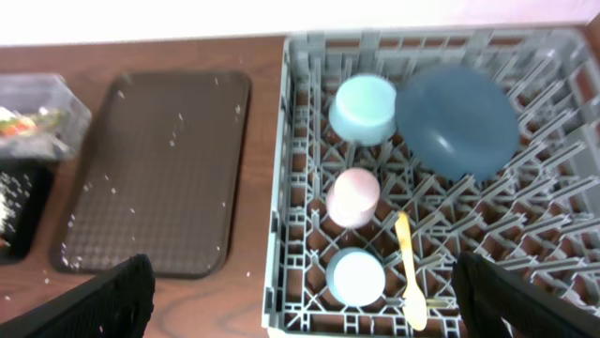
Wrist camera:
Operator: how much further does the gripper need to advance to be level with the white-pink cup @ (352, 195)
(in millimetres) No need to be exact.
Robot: 258
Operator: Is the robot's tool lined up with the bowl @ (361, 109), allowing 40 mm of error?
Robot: Nope.
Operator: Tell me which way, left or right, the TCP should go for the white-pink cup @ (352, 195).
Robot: right
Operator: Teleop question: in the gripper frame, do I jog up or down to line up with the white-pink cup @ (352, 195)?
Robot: down
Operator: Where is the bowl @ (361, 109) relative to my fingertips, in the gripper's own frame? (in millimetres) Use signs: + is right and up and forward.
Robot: [95, -41, 388]
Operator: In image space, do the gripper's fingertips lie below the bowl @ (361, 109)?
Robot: Yep.
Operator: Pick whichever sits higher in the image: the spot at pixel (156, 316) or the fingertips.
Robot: The fingertips.
